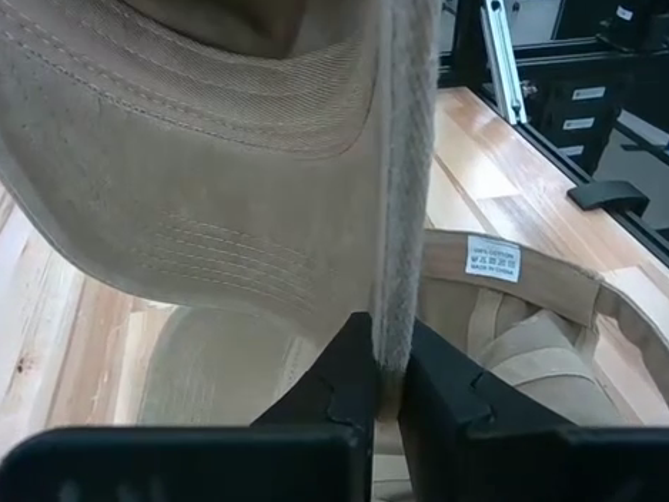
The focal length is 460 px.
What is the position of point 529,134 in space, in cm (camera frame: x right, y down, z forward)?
(20.2, -12.0, 47.2)

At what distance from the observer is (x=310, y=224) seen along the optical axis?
13.2 centimetres

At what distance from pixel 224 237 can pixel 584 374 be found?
165 mm

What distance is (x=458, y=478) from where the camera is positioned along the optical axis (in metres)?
0.06

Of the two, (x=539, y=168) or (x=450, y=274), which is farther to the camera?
(x=539, y=168)

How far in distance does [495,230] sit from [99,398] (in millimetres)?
290

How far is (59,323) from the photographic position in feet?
0.97

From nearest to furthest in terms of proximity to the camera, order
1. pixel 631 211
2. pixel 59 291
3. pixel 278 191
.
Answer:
1. pixel 278 191
2. pixel 59 291
3. pixel 631 211

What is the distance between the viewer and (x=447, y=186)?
0.40 m

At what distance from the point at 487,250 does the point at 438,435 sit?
208 millimetres

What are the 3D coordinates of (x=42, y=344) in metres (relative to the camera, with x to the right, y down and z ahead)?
(-0.179, 0.057, 0.283)

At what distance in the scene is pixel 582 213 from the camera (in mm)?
366

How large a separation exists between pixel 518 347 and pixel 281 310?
124 mm

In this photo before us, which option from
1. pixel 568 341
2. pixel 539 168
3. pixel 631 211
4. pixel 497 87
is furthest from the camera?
pixel 497 87

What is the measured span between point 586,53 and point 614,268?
0.41 m

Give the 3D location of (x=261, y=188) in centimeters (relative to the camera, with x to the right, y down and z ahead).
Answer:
(-2.1, -1.8, 13.4)

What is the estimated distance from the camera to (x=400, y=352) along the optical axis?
81 millimetres

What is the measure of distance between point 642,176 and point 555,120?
174.8cm

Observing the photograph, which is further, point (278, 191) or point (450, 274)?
point (450, 274)

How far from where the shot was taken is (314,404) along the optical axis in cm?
6.4

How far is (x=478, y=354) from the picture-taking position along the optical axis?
0.25 metres

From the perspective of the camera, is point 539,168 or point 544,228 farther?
point 539,168

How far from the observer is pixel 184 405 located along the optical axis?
23.8 cm
